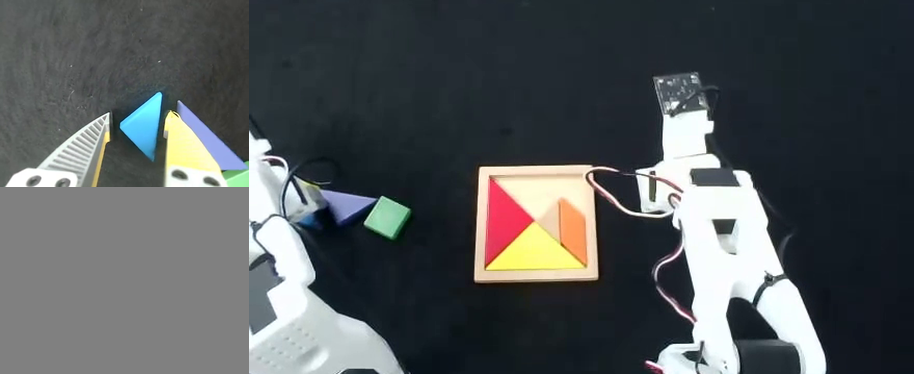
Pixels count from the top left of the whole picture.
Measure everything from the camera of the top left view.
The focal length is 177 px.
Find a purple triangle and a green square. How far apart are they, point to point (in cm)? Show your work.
Purple triangle: pixel (206, 141), depth ≈ 10.3 cm
Green square: pixel (238, 178), depth ≈ 11.5 cm
Difference across the image ≈ 3.9 cm
Depth difference = 11.5 - 10.3 = 1.2 cm
Straight-line distance = √(difference across the image² + depth difference²) = √(3.9² + 1.2²) = 4.1 cm
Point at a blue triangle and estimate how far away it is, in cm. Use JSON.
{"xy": [144, 124], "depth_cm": 10.8}
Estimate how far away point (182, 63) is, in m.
0.10
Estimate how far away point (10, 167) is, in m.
0.12
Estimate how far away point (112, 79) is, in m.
0.10
